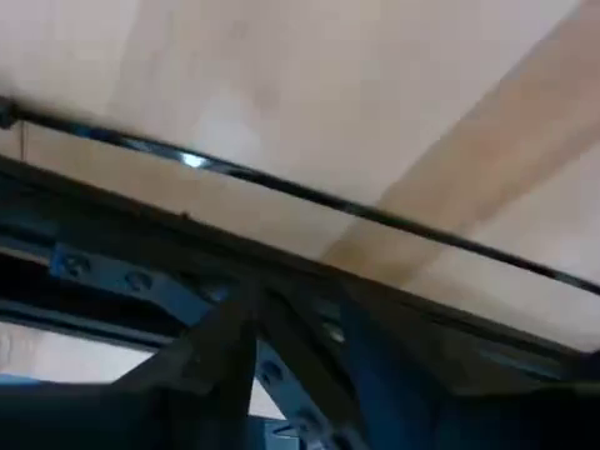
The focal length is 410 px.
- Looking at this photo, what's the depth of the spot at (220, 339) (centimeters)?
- 7.1 cm
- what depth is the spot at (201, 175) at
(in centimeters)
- 14.2 cm
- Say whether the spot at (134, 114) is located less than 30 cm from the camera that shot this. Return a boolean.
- true
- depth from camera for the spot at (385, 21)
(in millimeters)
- 113 mm
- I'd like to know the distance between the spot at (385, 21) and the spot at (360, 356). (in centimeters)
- 8.8 cm
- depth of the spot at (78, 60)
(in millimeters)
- 109 mm
